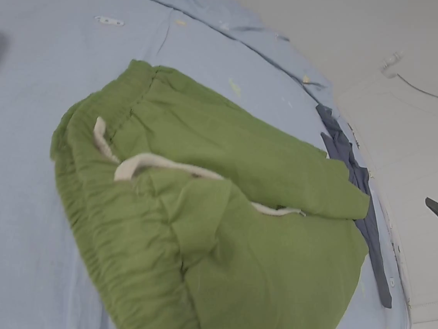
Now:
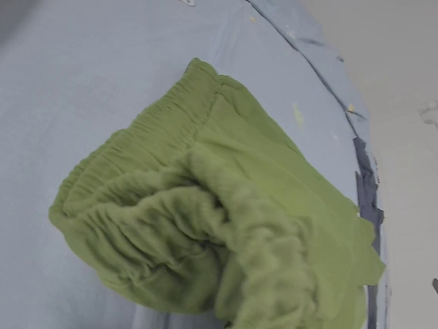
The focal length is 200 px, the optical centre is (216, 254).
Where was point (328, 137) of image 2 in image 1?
[277, 103]
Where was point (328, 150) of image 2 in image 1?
[277, 111]
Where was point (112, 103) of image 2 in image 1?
[62, 97]
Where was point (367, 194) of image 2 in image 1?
[339, 151]
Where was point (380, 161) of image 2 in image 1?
[356, 126]
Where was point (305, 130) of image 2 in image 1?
[244, 96]
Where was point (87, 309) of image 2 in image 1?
[40, 212]
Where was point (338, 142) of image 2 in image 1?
[293, 107]
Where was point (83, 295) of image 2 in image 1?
[38, 202]
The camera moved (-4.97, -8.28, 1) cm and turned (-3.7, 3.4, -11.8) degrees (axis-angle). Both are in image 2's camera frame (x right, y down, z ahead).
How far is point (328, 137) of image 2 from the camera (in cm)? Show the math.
In image 1: (277, 103)
Lens distortion: too large to triangulate
Depth: about 34.4 cm
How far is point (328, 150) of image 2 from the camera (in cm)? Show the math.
In image 1: (277, 111)
Lens distortion: too large to triangulate
Depth: about 32.6 cm
